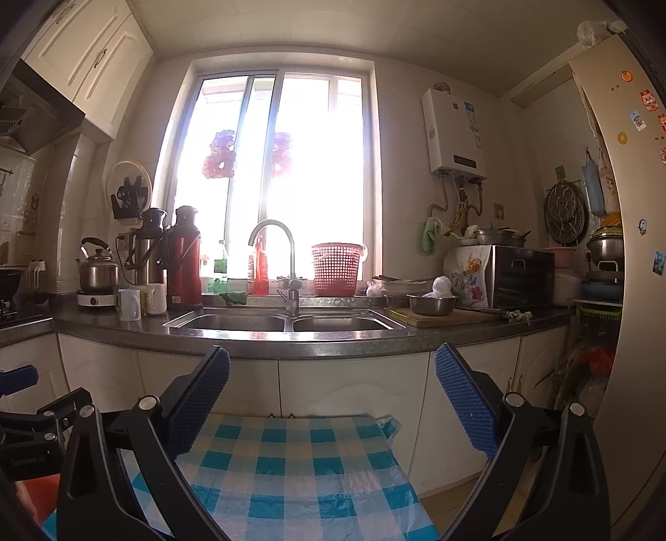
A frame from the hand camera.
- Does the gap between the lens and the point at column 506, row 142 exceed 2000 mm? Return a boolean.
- false
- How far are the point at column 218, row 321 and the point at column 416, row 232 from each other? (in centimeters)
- about 96.7 cm
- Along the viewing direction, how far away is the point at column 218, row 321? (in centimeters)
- about 88.4 cm
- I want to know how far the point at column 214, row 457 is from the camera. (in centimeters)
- about 37.5 cm
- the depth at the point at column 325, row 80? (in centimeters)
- about 126.4 cm
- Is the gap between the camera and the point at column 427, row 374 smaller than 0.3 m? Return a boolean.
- false
